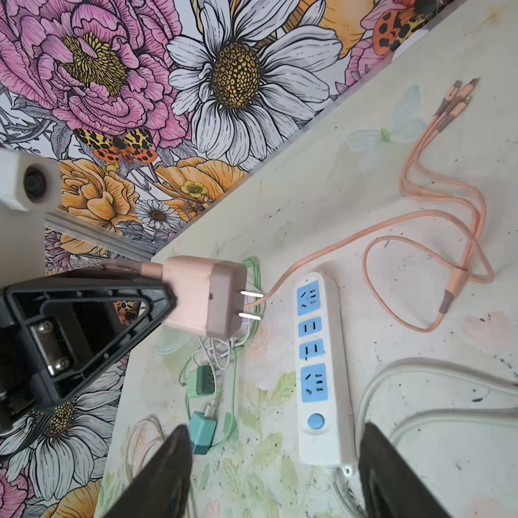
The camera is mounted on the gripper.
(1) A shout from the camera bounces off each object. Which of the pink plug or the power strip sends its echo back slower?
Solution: The power strip.
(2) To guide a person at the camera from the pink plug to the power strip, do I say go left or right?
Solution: Right.
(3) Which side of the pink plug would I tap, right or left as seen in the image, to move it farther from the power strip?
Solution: Right.
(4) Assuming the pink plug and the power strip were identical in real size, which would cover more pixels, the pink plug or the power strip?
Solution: The pink plug.
